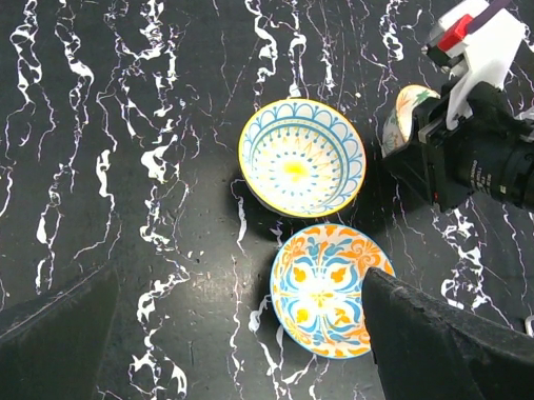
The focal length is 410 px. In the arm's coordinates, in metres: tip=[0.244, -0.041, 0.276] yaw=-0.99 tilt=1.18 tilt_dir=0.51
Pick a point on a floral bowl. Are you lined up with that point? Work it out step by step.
Floral bowl: pixel (396, 132)
Where the gripper would land if lowered straight down: (196, 320)
Offset right in the image ≈ 0.194 m
Offset up in the image ≈ 0.188 m
Image right, in the arm's axes = (cos(yaw), sin(yaw)) = (cos(-0.99), sin(-0.99)) = (0.549, -0.836)
Image up, in the arm's axes = (-sin(yaw), cos(yaw)) = (0.836, 0.549)
Move = offset right × image right + offset up × image up = 0.194 × (0.549, -0.836) + 0.188 × (0.836, 0.549) = (0.264, -0.059) m
New position = tip + move = (0.244, -0.041) + (0.264, -0.059) = (0.508, -0.100) m
Distance to move = √(0.264² + (-0.059)²) = 0.271 m
Lined up (within 0.02 m)? 0.271 ≥ 0.02, so no
